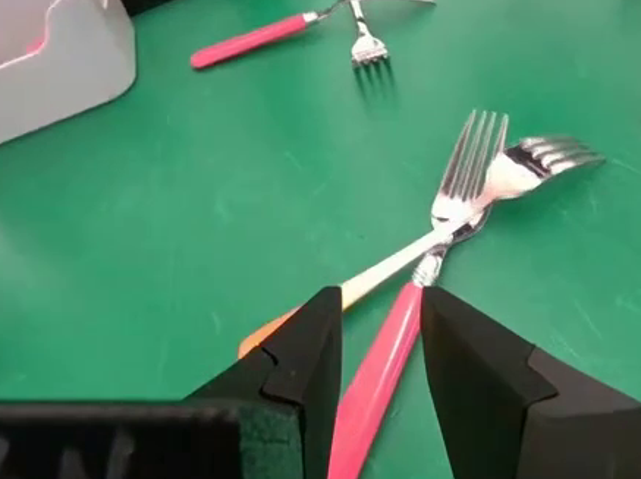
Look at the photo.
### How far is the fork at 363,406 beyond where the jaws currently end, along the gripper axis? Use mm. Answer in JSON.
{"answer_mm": 53}

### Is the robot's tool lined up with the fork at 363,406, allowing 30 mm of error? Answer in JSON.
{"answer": false}

